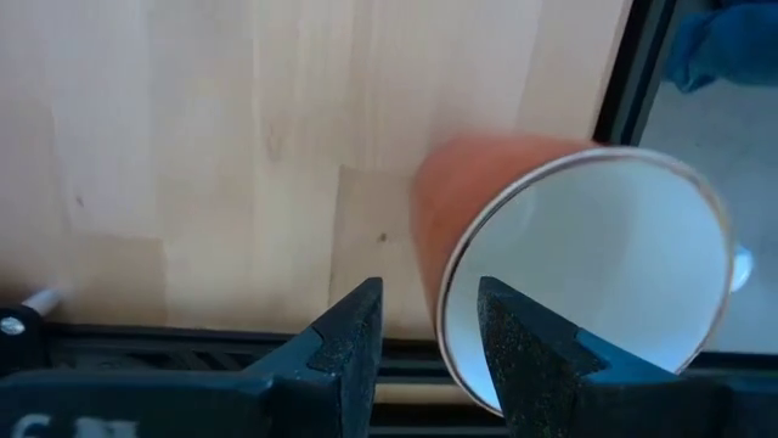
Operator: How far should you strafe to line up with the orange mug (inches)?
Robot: Right by 3.2 in.
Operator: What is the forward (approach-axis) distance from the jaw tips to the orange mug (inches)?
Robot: 1.4 in.
